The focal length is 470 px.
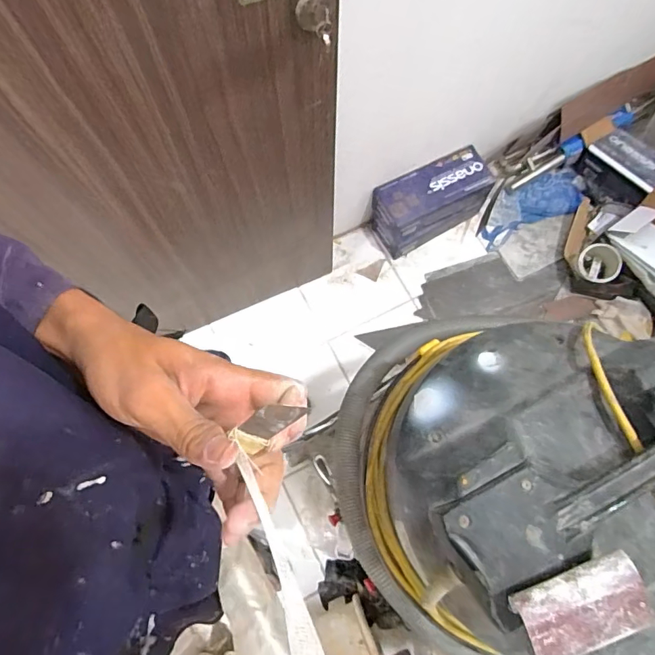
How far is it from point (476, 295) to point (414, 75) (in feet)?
2.339

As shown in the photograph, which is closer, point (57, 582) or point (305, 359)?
point (57, 582)

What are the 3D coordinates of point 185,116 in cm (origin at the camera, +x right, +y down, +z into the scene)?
(-21.5, -32.0, 71.8)

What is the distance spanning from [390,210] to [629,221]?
28.58 inches

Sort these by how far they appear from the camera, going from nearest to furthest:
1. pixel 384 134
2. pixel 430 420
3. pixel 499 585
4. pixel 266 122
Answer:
pixel 499 585
pixel 430 420
pixel 266 122
pixel 384 134

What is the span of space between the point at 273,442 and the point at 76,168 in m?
0.656

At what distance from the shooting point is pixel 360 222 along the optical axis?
5.288ft

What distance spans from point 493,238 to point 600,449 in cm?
124.6

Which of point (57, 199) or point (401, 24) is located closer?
point (57, 199)

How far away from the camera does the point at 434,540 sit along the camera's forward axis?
0.471 meters

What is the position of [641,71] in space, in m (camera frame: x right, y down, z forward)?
(1.038, -0.846, 1.561)

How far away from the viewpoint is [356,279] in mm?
1604

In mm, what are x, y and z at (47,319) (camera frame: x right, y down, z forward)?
(-166, -5, 279)

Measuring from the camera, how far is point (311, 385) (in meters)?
1.444

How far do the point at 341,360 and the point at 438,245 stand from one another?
536 mm

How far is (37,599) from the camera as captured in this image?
227 millimetres

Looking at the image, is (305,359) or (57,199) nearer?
(57,199)

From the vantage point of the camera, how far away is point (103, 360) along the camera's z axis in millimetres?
251

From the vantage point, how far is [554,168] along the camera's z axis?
166.0cm

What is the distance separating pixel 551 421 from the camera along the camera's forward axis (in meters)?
0.495

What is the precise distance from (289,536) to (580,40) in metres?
1.626

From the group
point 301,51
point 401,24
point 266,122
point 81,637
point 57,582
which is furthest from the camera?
point 401,24

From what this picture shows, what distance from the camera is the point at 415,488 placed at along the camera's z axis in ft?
1.633
